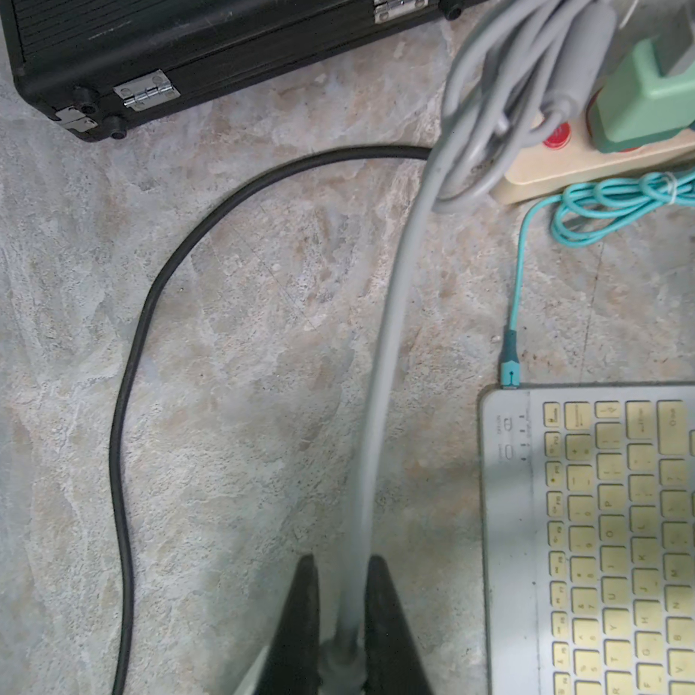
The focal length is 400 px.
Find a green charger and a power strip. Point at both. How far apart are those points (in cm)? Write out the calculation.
Green charger: at (647, 104), depth ≈ 17.8 cm
Power strip: at (560, 164), depth ≈ 22.5 cm
Gap across the image ≈ 1.4 cm
Depth gap = 22.5 - 17.8 = 4.7 cm
Distance = √(gap across the image² + depth gap²) = √(1.4² + 4.7²) = 4.9 cm
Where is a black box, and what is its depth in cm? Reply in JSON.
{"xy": [128, 48], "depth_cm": 22.6}
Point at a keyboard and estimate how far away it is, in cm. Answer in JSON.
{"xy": [620, 508], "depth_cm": 24.0}
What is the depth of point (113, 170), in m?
0.29
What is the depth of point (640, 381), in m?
0.24
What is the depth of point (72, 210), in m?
0.30
